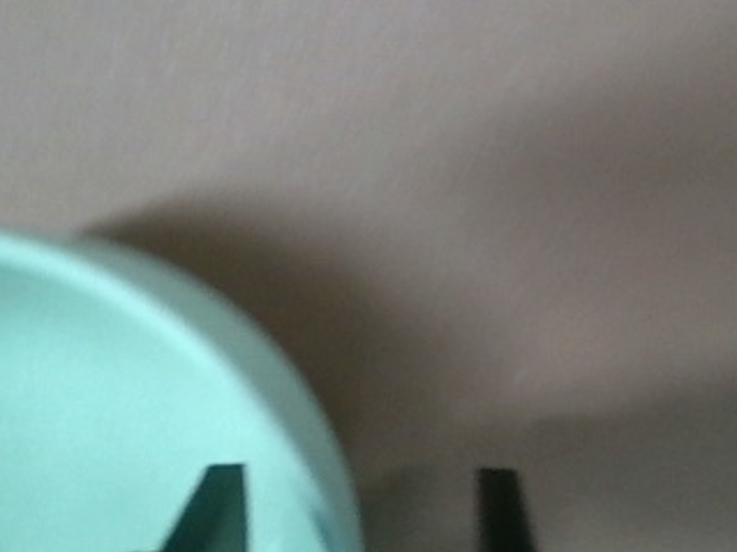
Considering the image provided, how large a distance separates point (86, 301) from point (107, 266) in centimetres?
4.1

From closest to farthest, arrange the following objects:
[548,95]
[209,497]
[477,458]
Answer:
[209,497] → [548,95] → [477,458]

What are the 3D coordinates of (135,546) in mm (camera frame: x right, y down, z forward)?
(-53, 61, 214)

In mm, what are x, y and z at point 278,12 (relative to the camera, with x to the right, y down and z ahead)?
(-19, -55, 183)

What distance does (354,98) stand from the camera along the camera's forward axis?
0.183 meters

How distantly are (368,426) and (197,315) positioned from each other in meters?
0.054

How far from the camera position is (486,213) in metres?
0.183

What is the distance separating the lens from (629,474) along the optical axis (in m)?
0.189

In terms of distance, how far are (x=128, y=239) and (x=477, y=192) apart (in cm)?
7.9

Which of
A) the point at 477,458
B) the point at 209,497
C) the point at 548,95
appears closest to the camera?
the point at 209,497

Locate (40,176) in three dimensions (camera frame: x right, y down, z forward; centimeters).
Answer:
(-7.4, -2.3, 20.5)

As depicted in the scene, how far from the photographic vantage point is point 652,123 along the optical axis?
17.0 centimetres

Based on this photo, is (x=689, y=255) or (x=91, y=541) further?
(x=91, y=541)

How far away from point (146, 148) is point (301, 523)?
0.088m

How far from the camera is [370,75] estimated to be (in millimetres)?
182

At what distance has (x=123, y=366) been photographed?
0.669 ft

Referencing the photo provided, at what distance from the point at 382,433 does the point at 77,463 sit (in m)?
0.071

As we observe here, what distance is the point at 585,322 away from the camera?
18.4 centimetres

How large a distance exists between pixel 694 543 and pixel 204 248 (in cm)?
12.2

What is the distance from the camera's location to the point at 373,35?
0.589 ft

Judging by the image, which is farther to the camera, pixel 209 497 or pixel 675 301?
pixel 675 301

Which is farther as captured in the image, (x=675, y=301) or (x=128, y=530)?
(x=128, y=530)

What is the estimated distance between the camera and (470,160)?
0.594ft
